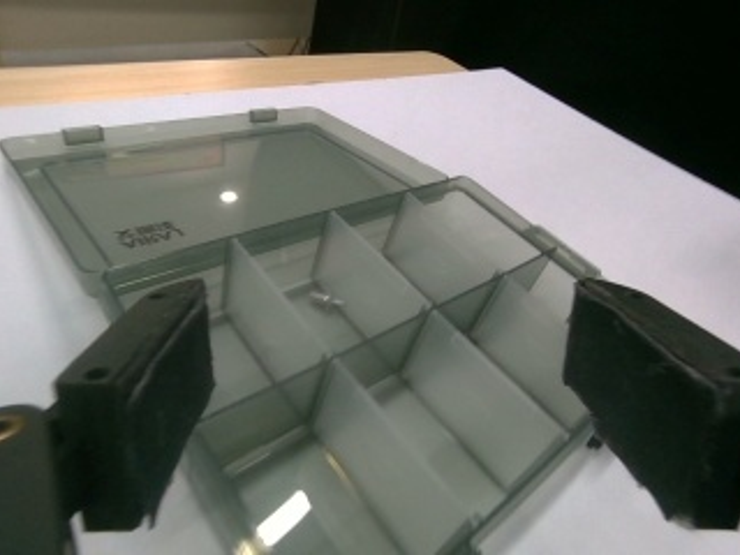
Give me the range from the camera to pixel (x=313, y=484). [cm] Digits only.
17
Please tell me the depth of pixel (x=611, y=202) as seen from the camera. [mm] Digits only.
408
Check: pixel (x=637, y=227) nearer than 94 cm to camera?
yes
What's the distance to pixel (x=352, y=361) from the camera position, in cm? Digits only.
17
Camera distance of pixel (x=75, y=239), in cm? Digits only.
21
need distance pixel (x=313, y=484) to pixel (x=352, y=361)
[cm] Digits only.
4
